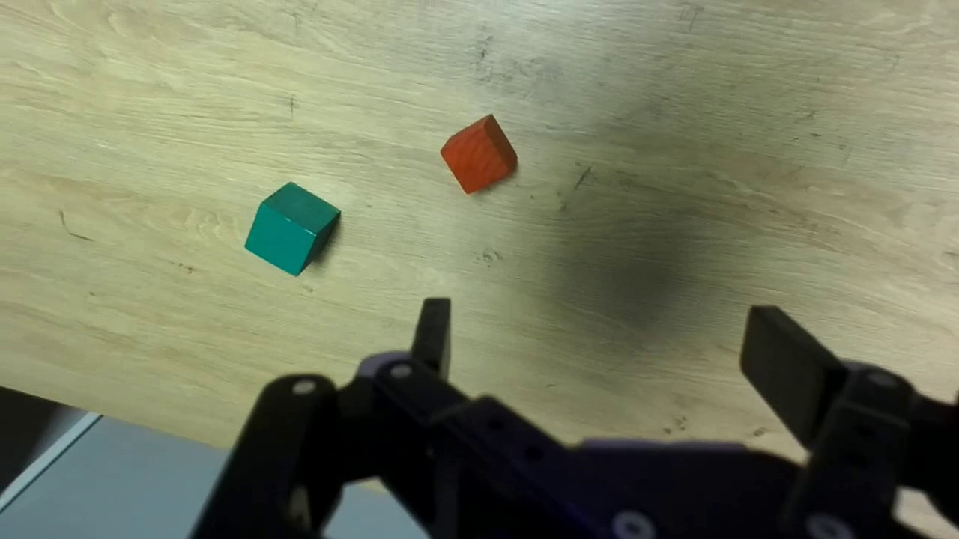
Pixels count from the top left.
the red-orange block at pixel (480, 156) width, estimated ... 4.9 centimetres
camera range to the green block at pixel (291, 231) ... 44.4 centimetres
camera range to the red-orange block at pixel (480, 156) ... 39.6 centimetres
